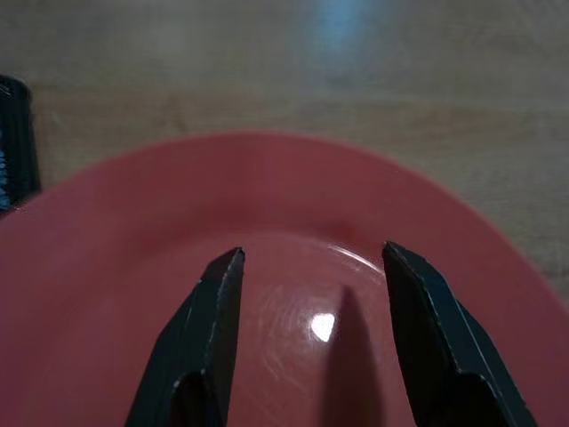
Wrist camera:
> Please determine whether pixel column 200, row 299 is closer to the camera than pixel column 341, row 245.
yes
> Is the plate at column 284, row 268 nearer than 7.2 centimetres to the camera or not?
no
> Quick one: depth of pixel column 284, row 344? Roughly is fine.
approx. 11 centimetres
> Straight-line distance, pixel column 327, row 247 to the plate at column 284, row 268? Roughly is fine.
approx. 2 centimetres
